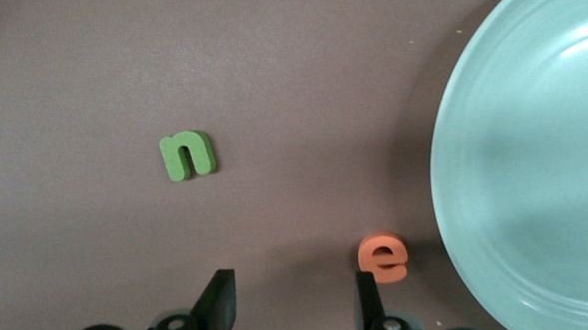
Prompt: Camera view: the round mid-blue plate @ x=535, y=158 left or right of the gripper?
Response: Right

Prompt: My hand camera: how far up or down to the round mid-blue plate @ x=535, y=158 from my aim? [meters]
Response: Up by 0.054 m

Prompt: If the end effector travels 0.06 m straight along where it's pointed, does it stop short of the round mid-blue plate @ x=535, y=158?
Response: No

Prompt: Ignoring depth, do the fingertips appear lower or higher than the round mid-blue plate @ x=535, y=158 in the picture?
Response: Lower

